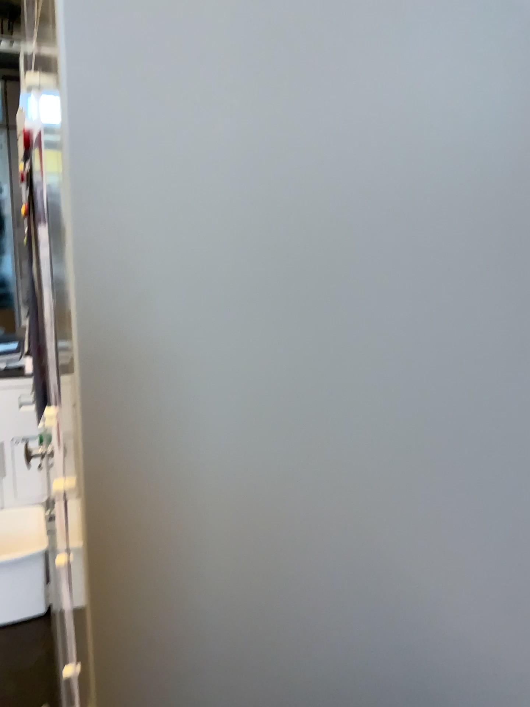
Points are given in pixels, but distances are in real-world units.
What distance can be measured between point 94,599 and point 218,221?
188mm

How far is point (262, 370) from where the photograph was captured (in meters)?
0.28

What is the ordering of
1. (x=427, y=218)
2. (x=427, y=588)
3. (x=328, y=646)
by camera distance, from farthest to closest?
(x=427, y=588) → (x=328, y=646) → (x=427, y=218)

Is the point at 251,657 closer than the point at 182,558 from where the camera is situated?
No

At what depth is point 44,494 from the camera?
2676 millimetres

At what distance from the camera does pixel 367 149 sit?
11.0 inches

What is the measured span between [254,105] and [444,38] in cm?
11

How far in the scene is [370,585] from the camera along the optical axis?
0.34 metres

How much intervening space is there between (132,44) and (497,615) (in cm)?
39

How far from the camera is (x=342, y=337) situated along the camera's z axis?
0.30 m

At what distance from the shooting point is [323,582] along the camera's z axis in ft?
1.06

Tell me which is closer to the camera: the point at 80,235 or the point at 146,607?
the point at 80,235

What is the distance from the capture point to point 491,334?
331mm

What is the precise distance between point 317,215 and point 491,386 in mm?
148

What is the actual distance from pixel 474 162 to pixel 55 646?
7.44 feet

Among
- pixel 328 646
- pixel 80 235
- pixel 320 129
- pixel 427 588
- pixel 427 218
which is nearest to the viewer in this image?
pixel 80 235

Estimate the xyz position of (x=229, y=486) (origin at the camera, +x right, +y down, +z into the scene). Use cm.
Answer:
(-2, 7, 29)

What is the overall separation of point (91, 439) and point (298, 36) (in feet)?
0.66

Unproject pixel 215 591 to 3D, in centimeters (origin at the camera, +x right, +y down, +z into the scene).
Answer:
(-2, 12, 30)

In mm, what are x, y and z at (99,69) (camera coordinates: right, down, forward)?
(-66, -110, 234)

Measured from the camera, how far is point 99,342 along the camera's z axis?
0.85ft

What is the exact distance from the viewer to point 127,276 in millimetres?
251

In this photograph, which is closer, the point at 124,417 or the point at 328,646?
the point at 124,417
